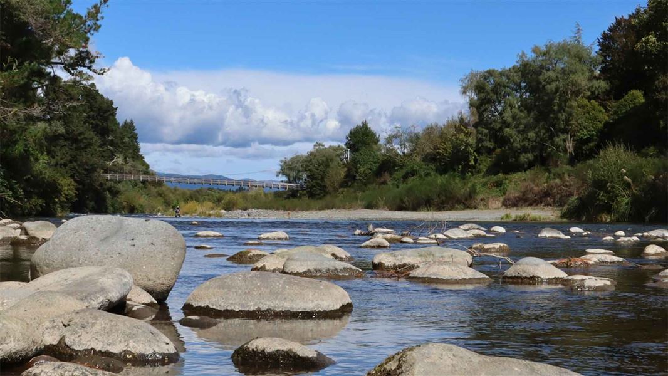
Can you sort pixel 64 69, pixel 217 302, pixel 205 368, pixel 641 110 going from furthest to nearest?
pixel 641 110
pixel 64 69
pixel 217 302
pixel 205 368

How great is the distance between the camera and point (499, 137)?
62.8m

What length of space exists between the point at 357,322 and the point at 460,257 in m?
7.32

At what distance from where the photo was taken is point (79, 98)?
141ft

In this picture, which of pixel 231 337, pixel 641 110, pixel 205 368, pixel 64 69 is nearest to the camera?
pixel 205 368

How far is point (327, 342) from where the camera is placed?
29.6 feet

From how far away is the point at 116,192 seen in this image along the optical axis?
77.8 metres

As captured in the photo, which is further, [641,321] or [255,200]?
[255,200]

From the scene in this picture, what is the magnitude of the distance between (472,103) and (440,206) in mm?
10839

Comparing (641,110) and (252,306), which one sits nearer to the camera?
(252,306)

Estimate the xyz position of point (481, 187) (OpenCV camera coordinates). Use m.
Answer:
(11.38, -0.02, 57.59)

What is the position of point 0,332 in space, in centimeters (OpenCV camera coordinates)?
(-329, 143, 738)

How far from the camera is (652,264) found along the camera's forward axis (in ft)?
60.8

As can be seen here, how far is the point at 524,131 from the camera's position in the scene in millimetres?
58219

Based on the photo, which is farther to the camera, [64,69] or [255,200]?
[255,200]

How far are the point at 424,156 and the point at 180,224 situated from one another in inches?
1306

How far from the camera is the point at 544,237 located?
29.9 meters

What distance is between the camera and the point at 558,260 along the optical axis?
1853 centimetres

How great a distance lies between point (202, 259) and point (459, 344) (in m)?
12.0

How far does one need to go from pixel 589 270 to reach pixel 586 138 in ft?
138

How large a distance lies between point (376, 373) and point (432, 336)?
116 inches

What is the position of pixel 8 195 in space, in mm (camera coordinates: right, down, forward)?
(-17955, 432, 41188)

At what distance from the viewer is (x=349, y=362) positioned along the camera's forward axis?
797 cm
